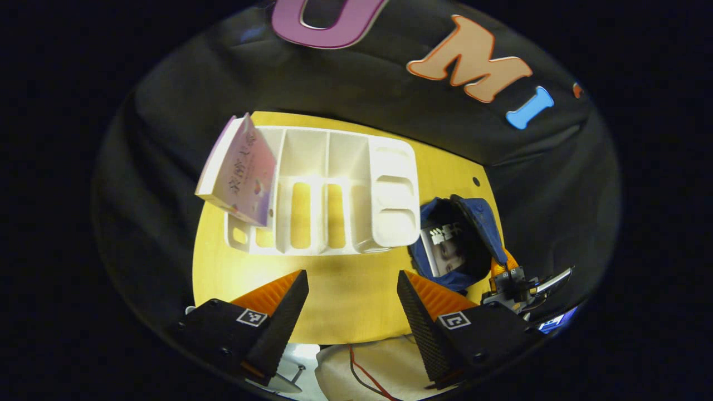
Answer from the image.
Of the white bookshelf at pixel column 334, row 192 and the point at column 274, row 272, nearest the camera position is the point at column 274, row 272.
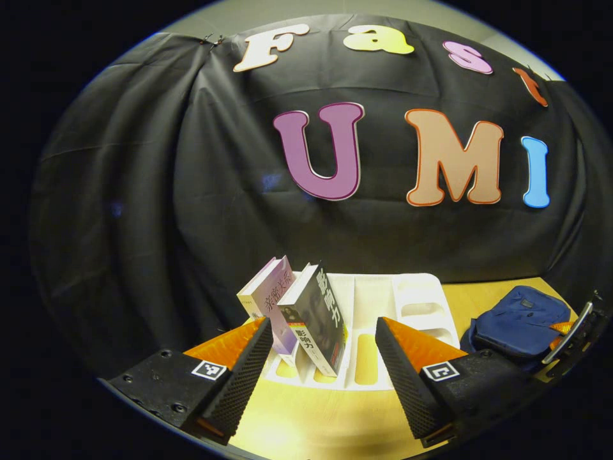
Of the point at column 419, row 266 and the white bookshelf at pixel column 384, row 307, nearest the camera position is the white bookshelf at pixel column 384, row 307.
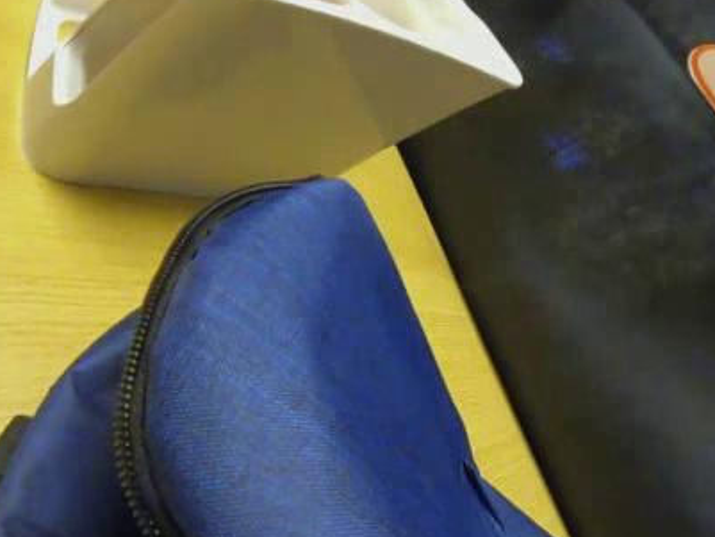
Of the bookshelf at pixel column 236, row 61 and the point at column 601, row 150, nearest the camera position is the bookshelf at pixel column 236, row 61.
